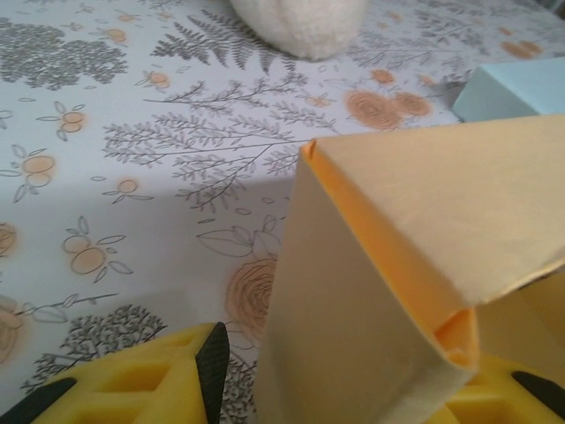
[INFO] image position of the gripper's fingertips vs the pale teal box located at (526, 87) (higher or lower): lower
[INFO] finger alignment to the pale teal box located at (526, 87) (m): 0.171 right / 0.046 up
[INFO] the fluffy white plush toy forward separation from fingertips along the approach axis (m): 0.203
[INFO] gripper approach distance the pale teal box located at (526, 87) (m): 0.190
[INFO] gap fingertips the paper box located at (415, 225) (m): 0.059
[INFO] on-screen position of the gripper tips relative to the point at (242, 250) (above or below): below
